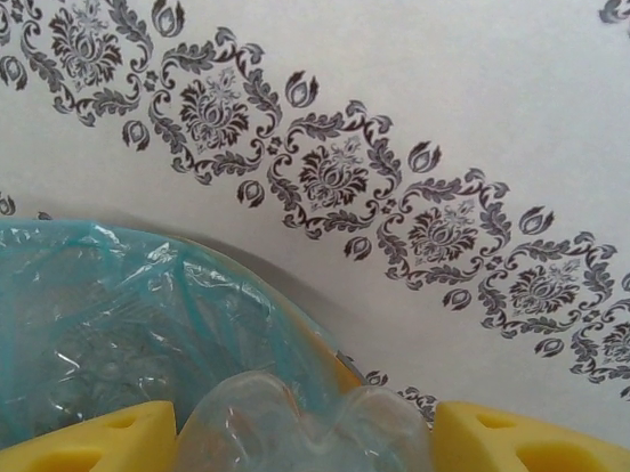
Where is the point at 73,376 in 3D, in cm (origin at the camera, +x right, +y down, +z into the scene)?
(-10.8, 6.3, 19.3)

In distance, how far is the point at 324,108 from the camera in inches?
7.48

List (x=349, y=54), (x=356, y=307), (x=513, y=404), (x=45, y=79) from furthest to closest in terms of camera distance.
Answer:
(x=513, y=404)
(x=356, y=307)
(x=45, y=79)
(x=349, y=54)

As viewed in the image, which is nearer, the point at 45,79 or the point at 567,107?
the point at 567,107

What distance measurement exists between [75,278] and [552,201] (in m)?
0.20

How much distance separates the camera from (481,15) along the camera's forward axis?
165mm

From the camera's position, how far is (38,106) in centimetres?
20.6

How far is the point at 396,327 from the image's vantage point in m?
0.25

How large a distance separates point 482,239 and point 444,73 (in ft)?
0.26

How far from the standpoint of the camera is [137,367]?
19.9 centimetres

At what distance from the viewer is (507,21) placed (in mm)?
164

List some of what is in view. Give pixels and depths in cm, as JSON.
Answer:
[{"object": "bin", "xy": [103, 318], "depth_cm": 18.8}]

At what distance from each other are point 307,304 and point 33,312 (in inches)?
5.22

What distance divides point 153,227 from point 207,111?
0.240 feet

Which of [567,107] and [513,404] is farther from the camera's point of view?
[513,404]

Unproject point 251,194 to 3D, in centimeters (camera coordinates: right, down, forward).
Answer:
(-3.1, -2.0, 21.6)

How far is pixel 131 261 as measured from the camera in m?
0.19

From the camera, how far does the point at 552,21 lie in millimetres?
163
